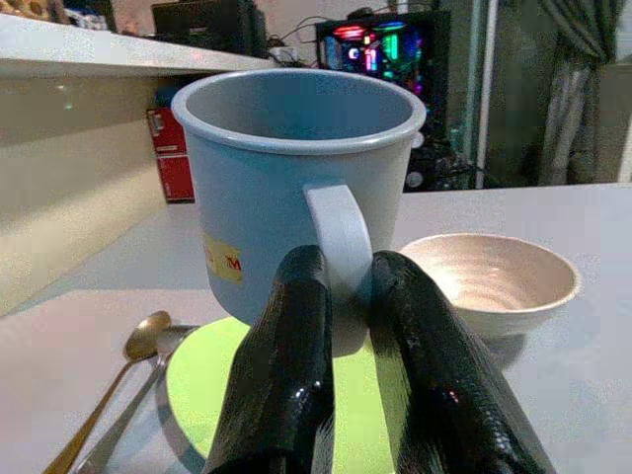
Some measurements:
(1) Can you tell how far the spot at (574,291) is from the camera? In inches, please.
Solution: around 12.0 in
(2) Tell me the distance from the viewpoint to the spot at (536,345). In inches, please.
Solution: around 13.3 in
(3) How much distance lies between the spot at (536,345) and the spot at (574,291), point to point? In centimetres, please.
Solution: around 6.1 cm
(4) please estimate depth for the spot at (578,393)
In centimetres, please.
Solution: around 29.0 cm
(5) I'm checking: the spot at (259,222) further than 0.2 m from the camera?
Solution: no
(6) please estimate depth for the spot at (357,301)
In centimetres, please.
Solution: around 9.3 cm
